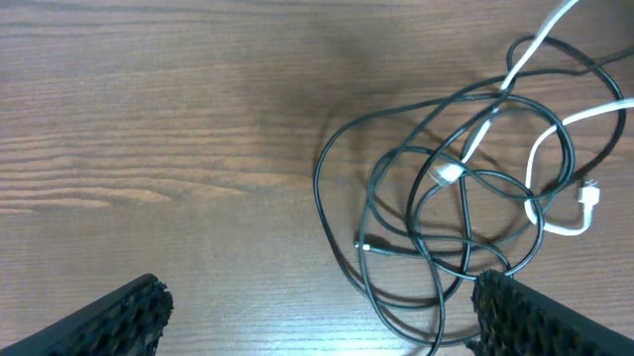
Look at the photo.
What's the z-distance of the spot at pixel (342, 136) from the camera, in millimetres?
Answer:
322
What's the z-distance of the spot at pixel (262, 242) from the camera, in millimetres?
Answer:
305
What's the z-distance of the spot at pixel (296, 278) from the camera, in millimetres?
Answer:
299
